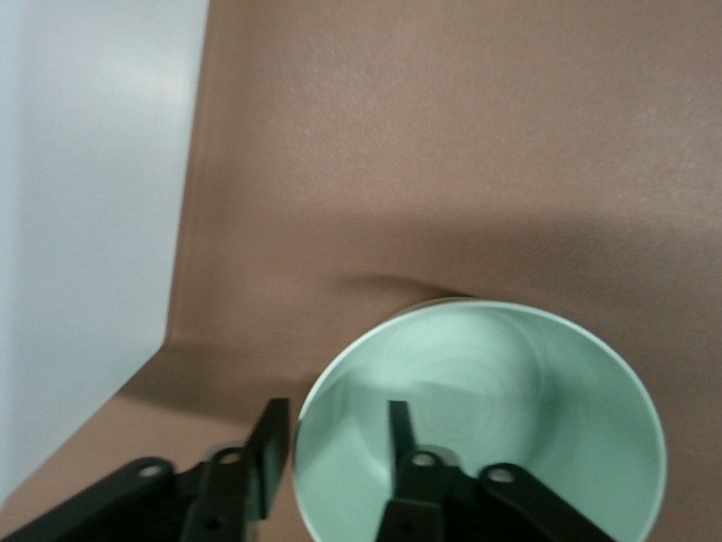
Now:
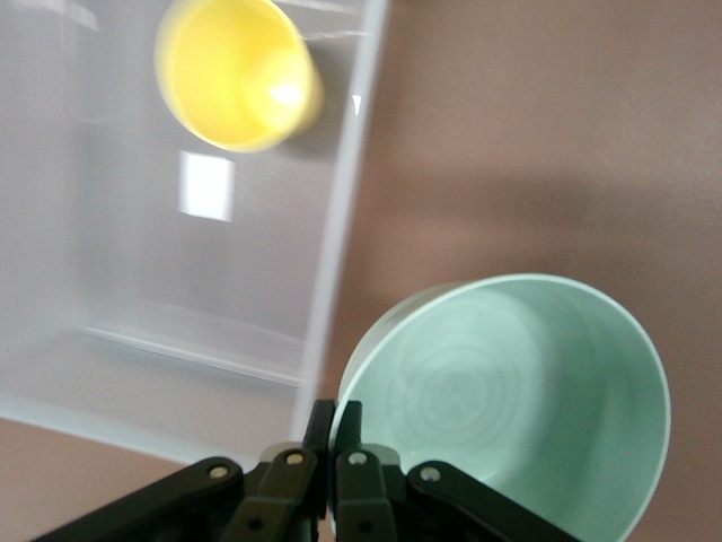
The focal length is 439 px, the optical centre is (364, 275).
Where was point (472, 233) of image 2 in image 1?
[455, 17]
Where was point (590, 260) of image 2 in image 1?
[694, 77]
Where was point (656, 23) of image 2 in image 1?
out of view
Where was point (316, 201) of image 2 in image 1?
out of view
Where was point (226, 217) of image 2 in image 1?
out of view
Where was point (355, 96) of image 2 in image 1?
out of view
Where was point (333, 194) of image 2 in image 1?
out of view
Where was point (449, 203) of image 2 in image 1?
out of view
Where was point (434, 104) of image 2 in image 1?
out of view
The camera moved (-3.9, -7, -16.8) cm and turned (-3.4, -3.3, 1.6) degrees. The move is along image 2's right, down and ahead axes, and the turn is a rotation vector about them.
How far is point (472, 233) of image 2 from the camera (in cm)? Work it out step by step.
Match in image 1: (455, 17)
Lens distortion: small
With the camera's turn undone = (455, 17) rotated by (3.4, 3.3, -1.6) degrees = (478, -26)
Parallax in y = -26 - 233 = -259 px
Pixels from centre = -26 - 275 = -301 px
Depth = (focal length * move down - pixels from centre * move ahead) / parallax = (439 * (-7) - (-301) * (-16.8)) / (-259) = (-3073 - 5056.8) / (-259) = -8129.8 / (-259) = 31.4 cm
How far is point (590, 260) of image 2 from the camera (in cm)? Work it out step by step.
Match in image 1: (694, 77)
Lens distortion: small
With the camera's turn undone = (694, 77) rotated by (3.4, 3.3, -1.6) degrees = (740, 24)
Parallax in y = 24 - 260 = -236 px
Pixels from centre = 24 - 275 = -251 px
Depth = (focal length * move down - pixels from centre * move ahead) / parallax = (439 * (-7) - (-251) * (-16.8)) / (-236) = (-3073 - 4216.8) / (-236) = -7289.8 / (-236) = 30.9 cm
